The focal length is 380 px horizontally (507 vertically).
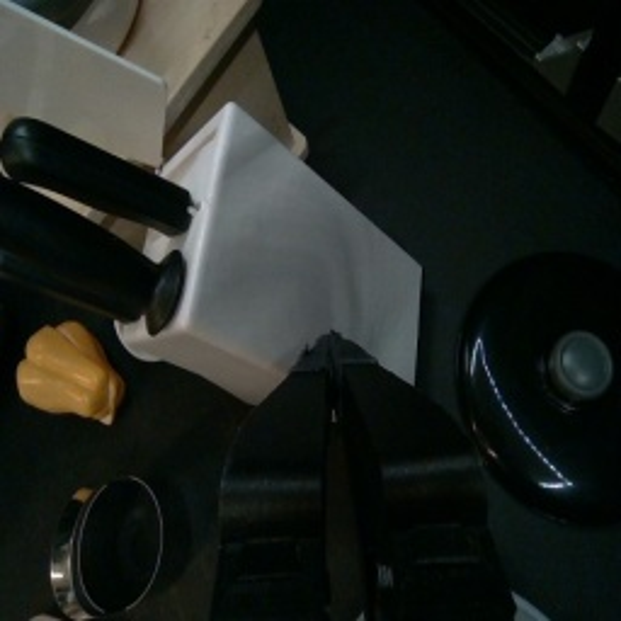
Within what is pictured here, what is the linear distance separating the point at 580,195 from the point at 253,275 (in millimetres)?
206

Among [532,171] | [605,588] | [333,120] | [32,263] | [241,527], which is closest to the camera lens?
[241,527]

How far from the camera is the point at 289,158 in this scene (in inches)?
5.94

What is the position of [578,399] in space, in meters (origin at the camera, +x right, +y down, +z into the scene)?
(0.129, 0.033, 0.183)

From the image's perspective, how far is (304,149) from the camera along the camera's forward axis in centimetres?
27.4

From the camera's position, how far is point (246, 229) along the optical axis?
134 mm

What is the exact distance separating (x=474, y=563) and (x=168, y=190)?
0.117m

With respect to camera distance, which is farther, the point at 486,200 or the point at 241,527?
the point at 486,200

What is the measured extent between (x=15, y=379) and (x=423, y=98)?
35.1 cm

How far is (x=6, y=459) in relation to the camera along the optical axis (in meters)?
0.281

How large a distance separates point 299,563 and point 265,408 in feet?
0.101

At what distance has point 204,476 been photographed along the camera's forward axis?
0.240 meters

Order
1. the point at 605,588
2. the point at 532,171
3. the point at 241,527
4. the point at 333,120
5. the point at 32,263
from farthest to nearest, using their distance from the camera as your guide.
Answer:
the point at 333,120, the point at 532,171, the point at 605,588, the point at 32,263, the point at 241,527

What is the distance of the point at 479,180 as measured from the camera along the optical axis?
0.243 m

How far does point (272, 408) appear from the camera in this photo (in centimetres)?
9.4

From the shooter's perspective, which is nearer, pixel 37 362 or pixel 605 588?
pixel 605 588

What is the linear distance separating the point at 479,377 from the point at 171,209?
0.168m

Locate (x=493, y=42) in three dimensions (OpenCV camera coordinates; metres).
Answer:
(0.121, -0.133, 0.251)

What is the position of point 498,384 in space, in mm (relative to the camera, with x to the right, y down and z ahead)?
(99, 30, 203)

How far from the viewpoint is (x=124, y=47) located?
201 mm

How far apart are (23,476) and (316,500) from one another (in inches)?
11.78

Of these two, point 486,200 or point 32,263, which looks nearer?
point 32,263

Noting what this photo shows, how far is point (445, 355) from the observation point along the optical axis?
22.0cm
